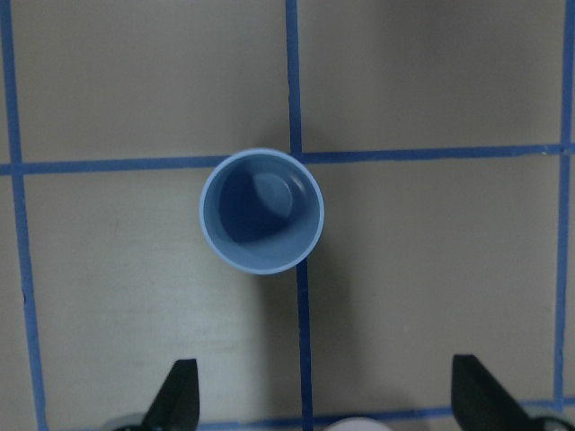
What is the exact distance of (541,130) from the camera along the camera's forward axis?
1.157 ft

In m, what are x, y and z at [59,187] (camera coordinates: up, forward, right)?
(0.022, 0.340, -0.190)

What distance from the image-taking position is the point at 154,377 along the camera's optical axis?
0.36 meters

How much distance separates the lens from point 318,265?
360 mm

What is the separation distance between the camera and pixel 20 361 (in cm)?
35.4

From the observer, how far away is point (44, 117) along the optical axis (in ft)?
1.11

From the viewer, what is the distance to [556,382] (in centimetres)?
38.3

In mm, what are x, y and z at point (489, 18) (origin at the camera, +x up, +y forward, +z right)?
(162, 346, 161)

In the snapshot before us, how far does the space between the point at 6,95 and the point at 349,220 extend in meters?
0.29

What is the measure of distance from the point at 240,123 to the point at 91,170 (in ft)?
0.42

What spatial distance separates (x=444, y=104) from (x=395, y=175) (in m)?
0.07

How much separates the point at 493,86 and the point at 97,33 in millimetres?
324

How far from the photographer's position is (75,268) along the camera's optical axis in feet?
1.13

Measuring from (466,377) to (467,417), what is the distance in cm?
1.1

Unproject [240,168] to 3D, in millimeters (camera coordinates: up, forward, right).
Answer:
(38, 350, -45)

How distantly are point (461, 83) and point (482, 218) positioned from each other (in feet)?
0.37

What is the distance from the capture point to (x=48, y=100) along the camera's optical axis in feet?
1.11

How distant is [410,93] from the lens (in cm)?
34.3
